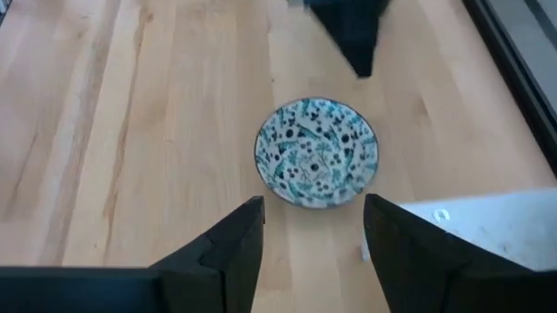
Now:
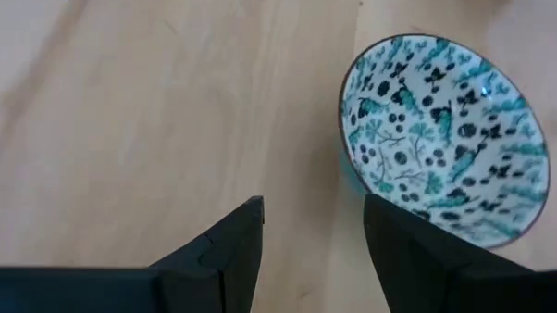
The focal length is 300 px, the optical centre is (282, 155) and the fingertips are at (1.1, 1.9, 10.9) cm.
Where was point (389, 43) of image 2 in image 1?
[276, 114]
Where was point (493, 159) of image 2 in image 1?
[360, 151]
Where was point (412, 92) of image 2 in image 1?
[307, 128]
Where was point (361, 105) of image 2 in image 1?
[279, 147]
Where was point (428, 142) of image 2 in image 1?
[329, 151]
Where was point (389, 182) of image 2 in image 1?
[310, 183]
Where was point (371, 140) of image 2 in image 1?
[293, 163]
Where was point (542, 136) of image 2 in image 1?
[372, 131]
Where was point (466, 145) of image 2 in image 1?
[348, 147]
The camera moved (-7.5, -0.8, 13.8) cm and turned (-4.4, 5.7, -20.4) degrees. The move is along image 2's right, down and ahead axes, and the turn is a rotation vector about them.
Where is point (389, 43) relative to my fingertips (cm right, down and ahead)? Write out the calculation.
Same point in image 1: (276, 114)
Lens distortion: small
Corrected for the turn = (276, 114) rotated by (4.4, -5.7, 20.4) degrees = (265, 86)
Parallax in x = 265 - 389 = -124 px
Pixels from centre = 265 - 282 = -17 px
Depth = (focal length * move right - pixels from centre * move ahead) / parallax = (300 * (-7.5) - (-17) * 13.8) / (-124) = (-2250 - (-234.6)) / (-124) = -2015.4 / (-124) = 16.3 cm
Right of the camera = (x - centre x) * depth / focal length = (389 - 282) * 16.3 / 300 = 5.8 cm
Down from the camera = (y - centre y) * depth / focal length = (43 - 155) * 16.3 / 300 = -6.1 cm
From the fingertips = (right, down, depth) - fingertips = (5.8, -6.1, 16.3) - (1.1, 1.9, 10.9) = (4.7, -8.0, 5.4) cm
If I closed now, would that point be between the fingertips? no
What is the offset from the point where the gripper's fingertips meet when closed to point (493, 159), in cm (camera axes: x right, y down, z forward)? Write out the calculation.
Same point in image 1: (360, 151)
Lens distortion: small
Corrected for the turn = (360, 151) rotated by (4.4, -5.7, 20.4) degrees = (330, 150)
Parallax in x = 330 - 493 = -163 px
Pixels from centre = 330 - 282 = 48 px
Depth = (focal length * move right - pixels from centre * move ahead) / parallax = (300 * (-7.5) - 48 * 13.8) / (-163) = (-2250 - 662.4) / (-163) = -2912.4 / (-163) = 17.9 cm
Right of the camera = (x - centre x) * depth / focal length = (493 - 282) * 17.9 / 300 = 12.6 cm
Down from the camera = (y - centre y) * depth / focal length = (159 - 155) * 17.9 / 300 = 0.2 cm
From the fingertips = (right, down, depth) - fingertips = (12.6, 0.2, 17.9) - (1.1, 1.9, 10.9) = (11.5, -1.7, 7.0) cm
If I closed now, would that point be between the fingertips? no
